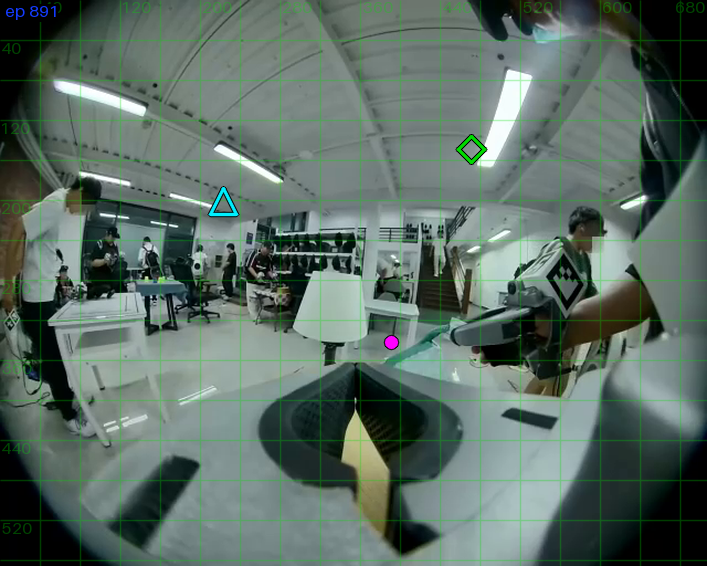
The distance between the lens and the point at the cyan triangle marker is 383 cm.
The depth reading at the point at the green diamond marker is 165 cm.
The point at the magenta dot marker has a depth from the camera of 281 cm.
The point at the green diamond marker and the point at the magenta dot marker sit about 325 cm from each other.
